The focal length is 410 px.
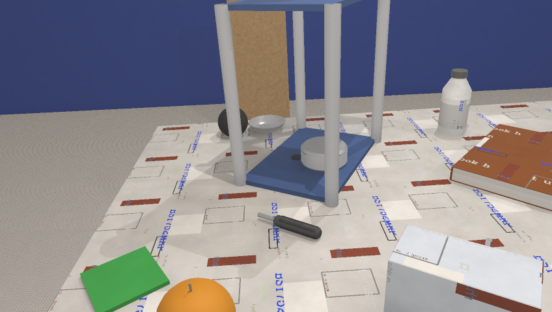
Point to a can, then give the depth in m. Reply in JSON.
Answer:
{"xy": [317, 153], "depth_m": 0.712}

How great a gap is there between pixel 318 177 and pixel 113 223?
34.1 centimetres

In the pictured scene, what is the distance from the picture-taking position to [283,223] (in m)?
0.584

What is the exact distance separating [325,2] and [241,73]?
1.891 metres

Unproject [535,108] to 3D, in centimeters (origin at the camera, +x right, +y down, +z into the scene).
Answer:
(61.3, -11.1, 96.1)

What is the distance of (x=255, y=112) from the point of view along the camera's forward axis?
8.173 feet

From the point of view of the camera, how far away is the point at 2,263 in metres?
1.629

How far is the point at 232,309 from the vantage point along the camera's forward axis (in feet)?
1.311

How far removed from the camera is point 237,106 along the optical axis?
0.650 metres

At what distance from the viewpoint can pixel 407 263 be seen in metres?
0.402

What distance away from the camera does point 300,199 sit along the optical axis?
66.2 cm

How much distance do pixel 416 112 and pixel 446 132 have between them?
14.0cm

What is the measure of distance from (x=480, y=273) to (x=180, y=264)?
35.5 cm

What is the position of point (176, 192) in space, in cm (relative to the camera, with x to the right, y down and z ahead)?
(-17.2, 6.4, 70.4)

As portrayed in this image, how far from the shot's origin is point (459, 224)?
22.84 inches

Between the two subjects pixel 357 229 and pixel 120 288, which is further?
pixel 357 229

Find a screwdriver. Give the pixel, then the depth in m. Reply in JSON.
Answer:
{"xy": [294, 225], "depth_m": 0.574}

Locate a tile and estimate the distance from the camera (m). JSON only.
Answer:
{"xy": [124, 280], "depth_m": 0.507}

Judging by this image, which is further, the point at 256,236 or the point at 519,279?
the point at 256,236

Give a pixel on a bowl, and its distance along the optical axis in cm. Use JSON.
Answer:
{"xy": [267, 123], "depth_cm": 95.7}

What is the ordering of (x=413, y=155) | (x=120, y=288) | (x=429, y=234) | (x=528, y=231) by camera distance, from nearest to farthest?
1. (x=429, y=234)
2. (x=120, y=288)
3. (x=528, y=231)
4. (x=413, y=155)
